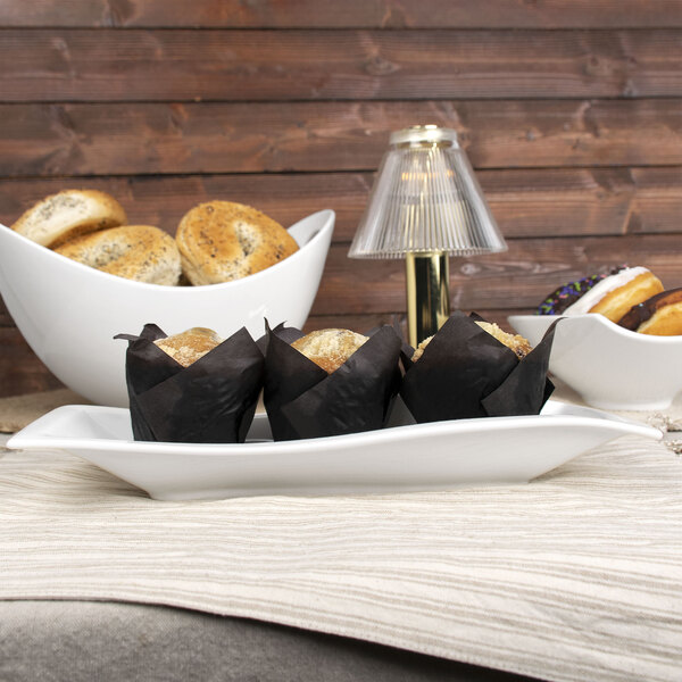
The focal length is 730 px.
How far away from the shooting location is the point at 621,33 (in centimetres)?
138

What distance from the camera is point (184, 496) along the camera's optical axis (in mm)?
480

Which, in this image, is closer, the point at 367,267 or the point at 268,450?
the point at 268,450

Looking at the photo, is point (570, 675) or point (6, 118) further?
point (6, 118)

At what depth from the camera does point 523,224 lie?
139 centimetres

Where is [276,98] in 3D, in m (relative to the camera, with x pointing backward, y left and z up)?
(-1.32, 0.12, 0.44)

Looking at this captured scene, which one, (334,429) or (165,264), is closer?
(334,429)

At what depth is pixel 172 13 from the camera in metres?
1.28

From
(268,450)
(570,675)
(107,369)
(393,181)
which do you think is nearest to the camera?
(570,675)

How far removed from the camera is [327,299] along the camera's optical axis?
4.48 feet

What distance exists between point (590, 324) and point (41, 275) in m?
0.59

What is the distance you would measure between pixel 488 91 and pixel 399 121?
18 centimetres

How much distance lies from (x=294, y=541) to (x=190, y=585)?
66mm

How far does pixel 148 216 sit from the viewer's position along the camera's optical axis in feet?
4.30

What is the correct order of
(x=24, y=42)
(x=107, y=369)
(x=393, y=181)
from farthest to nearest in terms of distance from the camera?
1. (x=24, y=42)
2. (x=393, y=181)
3. (x=107, y=369)

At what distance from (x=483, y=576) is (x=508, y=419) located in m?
0.12

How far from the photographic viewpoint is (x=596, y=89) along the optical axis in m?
1.38

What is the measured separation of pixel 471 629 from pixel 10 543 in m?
0.26

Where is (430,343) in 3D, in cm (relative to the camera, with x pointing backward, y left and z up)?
(-50, -6, 0)

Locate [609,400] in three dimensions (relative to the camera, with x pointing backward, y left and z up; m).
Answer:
(-0.87, -0.32, -0.07)

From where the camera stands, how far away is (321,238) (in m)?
0.91

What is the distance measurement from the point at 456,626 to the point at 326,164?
1109mm

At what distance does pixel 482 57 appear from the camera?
1.35 m
